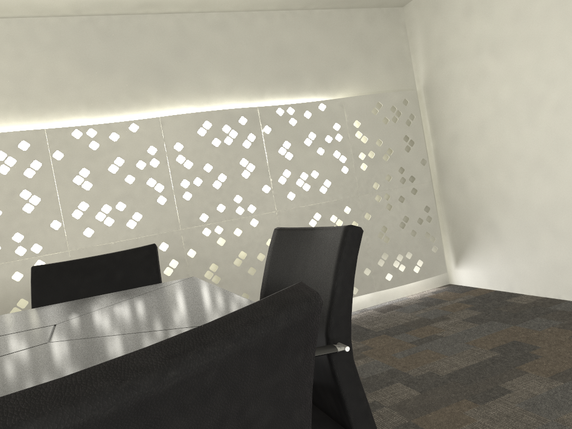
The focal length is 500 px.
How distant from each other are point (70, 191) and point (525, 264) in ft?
8.60

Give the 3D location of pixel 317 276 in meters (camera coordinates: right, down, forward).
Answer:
(0.07, 0.13, 1.05)

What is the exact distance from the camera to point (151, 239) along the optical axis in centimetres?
276

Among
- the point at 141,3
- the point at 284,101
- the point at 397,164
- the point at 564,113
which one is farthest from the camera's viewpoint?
the point at 397,164

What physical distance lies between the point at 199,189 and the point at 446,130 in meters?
1.71

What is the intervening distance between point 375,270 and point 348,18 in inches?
67.6

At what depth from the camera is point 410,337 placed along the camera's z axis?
8.46 feet

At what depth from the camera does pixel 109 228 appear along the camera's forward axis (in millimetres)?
2679

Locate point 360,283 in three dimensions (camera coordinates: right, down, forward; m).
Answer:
(0.49, 0.45, 3.26)

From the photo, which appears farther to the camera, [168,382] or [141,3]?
[141,3]

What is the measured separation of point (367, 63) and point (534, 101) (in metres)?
1.16

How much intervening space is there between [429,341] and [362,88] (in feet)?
5.81

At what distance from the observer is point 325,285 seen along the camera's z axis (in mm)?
989

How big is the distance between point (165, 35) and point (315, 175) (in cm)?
125

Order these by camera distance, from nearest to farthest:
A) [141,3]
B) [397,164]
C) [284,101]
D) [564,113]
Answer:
[564,113] → [141,3] → [284,101] → [397,164]

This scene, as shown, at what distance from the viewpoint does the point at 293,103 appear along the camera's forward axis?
320 cm

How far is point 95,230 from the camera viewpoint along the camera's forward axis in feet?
8.71

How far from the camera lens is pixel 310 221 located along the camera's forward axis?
3215 mm

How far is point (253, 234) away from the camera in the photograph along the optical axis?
9.87 feet

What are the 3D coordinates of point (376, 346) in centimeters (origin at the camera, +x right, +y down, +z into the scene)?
(46, 67, 254)

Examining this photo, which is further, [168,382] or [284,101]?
[284,101]

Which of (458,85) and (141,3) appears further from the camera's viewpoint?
(458,85)

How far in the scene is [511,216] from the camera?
2971mm
